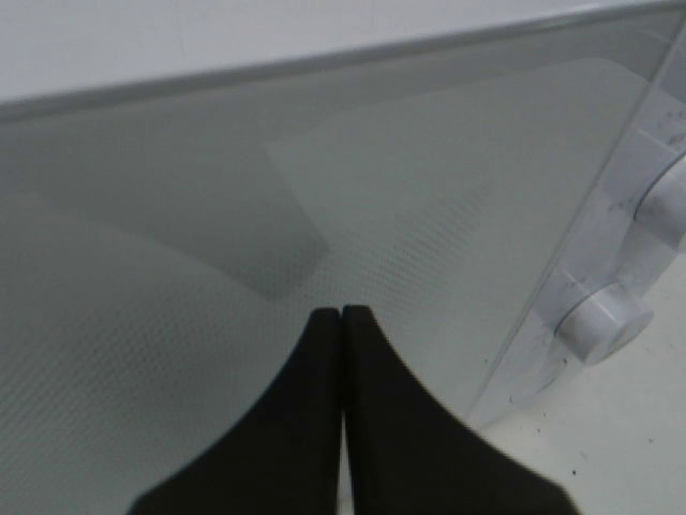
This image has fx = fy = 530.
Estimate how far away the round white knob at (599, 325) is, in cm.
21.3
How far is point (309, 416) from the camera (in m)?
0.076
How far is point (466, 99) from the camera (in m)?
0.117
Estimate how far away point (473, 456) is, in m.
0.064
